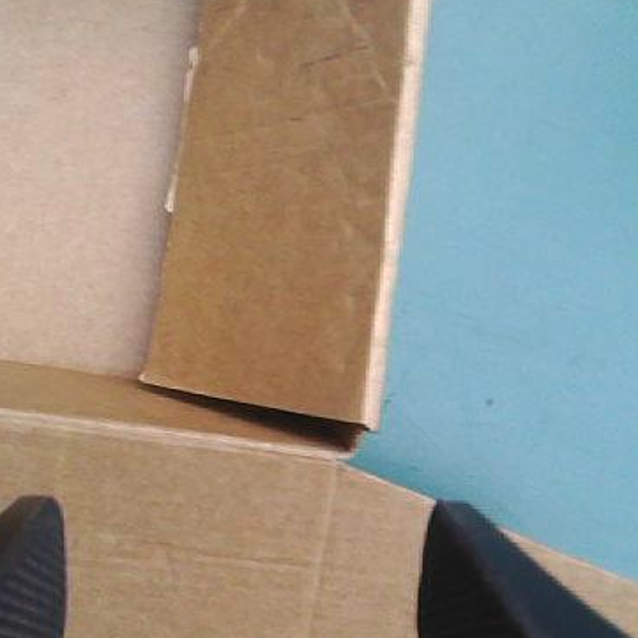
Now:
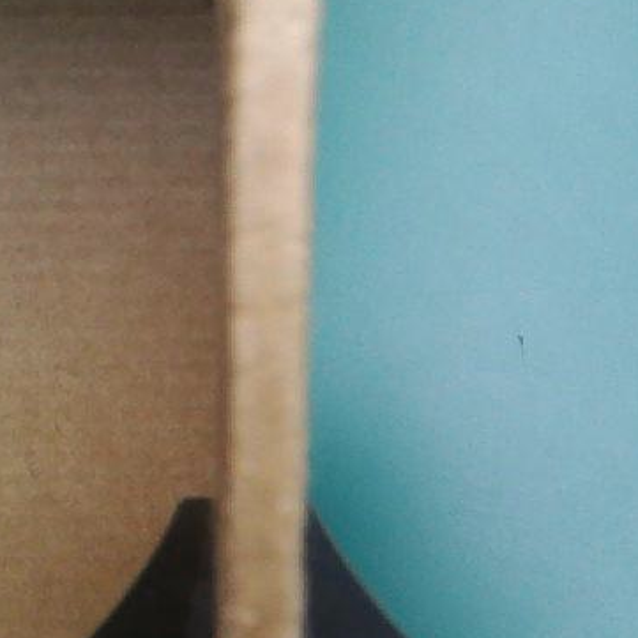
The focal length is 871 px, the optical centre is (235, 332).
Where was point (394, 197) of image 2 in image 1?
out of view
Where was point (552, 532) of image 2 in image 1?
[596, 148]
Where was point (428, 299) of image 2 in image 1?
out of view
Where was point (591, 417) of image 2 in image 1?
out of view
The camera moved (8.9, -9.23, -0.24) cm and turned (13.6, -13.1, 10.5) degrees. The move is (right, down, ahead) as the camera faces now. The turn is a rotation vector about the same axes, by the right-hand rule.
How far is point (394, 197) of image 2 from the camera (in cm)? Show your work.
Same point in image 1: out of view, so can't triangulate
Depth by eye ≈ 35.0 cm
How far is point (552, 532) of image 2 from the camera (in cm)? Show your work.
Same point in image 1: (596, 148)
Lens distortion: small
With the camera's turn undone = (596, 148) rotated by (-13.6, 13.1, -10.5) degrees = (815, 260)
Parallax in y = 260 − 532 = -272 px
Pixels from centre = 260 − 332 = -72 px
Depth = (focal length × move down − pixels from centre × move ahead) ÷ parallax = (871 × (-9.23) − (-72) × (-0.24)) ÷ (-272) = (-8039.33 − 17.28) ÷ (-272) = -8056.61 ÷ (-272) = 29.6 cm
